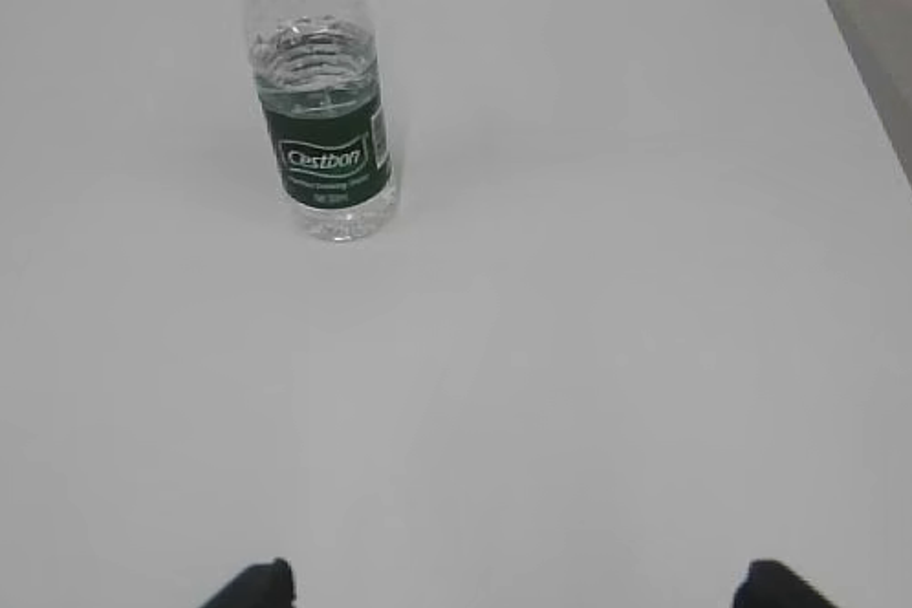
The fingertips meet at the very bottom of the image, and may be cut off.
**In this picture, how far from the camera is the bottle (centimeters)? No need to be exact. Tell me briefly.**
Roughly 40 centimetres from the viewpoint.

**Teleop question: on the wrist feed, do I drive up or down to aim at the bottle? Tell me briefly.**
Up in the wrist-cam view.

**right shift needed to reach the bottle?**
no

